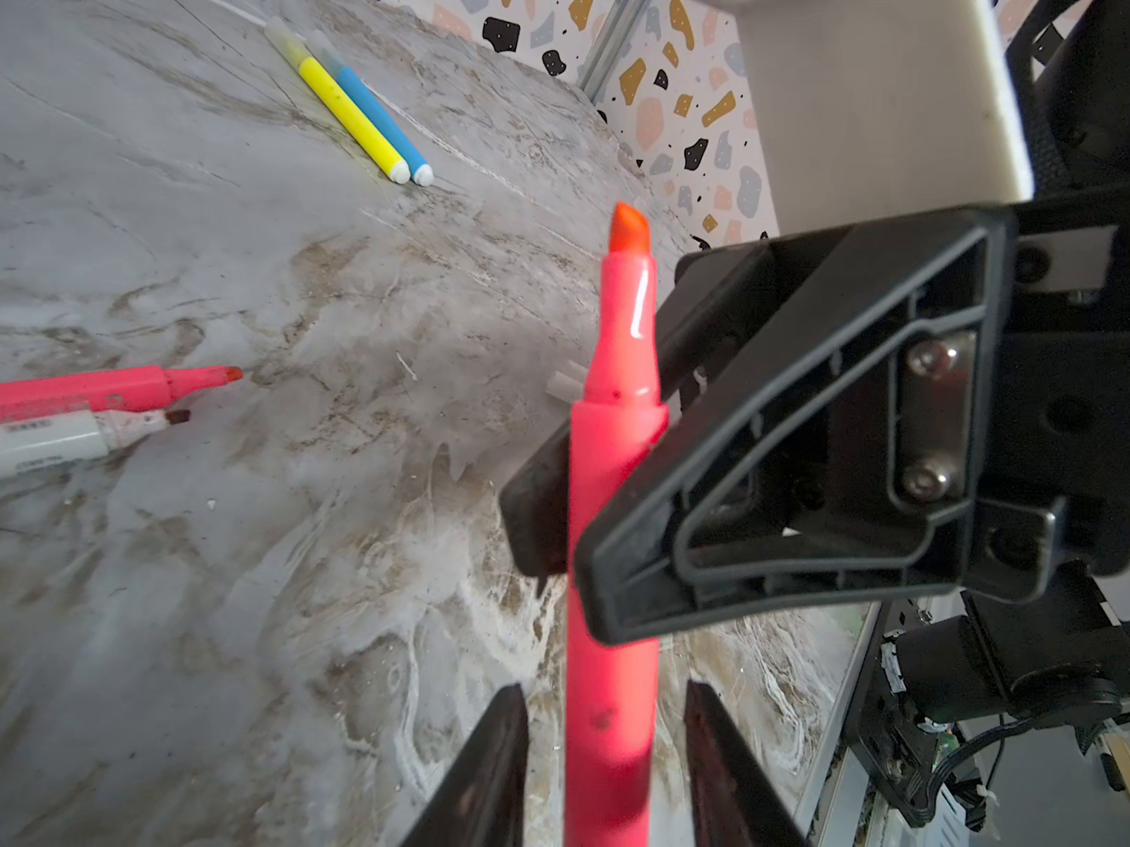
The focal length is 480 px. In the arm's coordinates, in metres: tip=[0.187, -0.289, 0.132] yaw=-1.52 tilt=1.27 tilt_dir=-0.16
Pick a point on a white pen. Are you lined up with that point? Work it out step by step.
White pen: at (46, 442)
Where the gripper would land if lowered straight down: (606, 722)
Error right in the picture ≈ -0.141 m
Error up in the picture ≈ 0.077 m
Picture right, in the arm's axes = (cos(yaw), sin(yaw)) = (cos(-1.52), sin(-1.52)) = (0.051, -0.999)
Picture up, in the arm's axes = (-sin(yaw), cos(yaw)) = (0.999, 0.051)
Move = error right × picture right + error up × picture up = -0.141 × (0.051, -0.999) + 0.077 × (0.999, 0.051) = (0.070, 0.145) m
New position = tip + move = (0.187, -0.289) + (0.070, 0.145) = (0.257, -0.144) m
Distance to move = √(0.070² + 0.145²) = 0.161 m
Lined up (within 0.02 m)? 0.161 ≥ 0.02, so no
